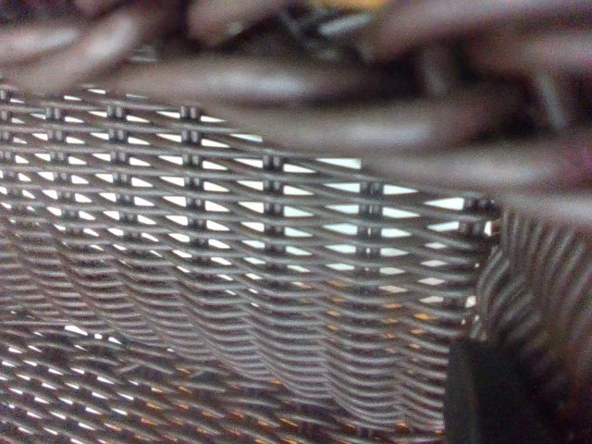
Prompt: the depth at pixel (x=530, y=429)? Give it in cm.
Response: Around 8.8 cm.

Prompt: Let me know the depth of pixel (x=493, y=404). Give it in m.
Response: Around 0.096 m.

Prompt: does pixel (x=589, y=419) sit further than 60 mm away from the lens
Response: Yep.

